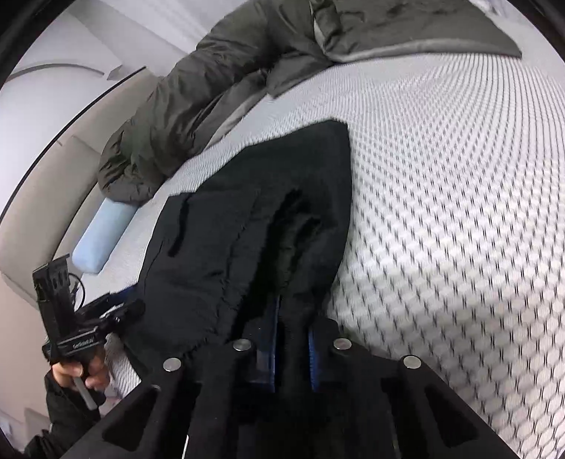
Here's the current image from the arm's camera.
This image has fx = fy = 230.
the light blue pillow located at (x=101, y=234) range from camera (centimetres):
66.9
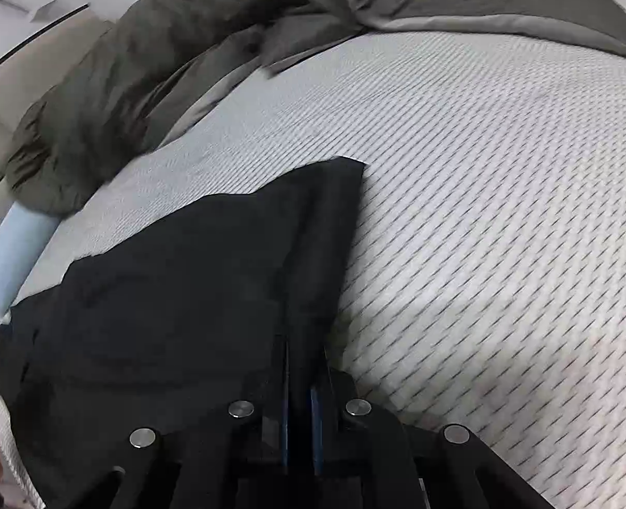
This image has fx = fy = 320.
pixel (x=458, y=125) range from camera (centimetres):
20.9
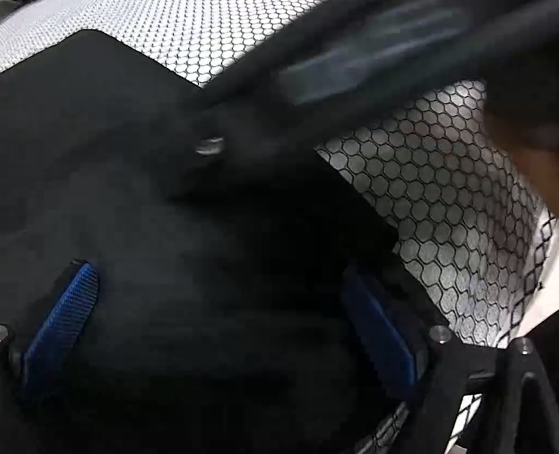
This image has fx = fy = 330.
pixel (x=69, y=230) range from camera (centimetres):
11.6
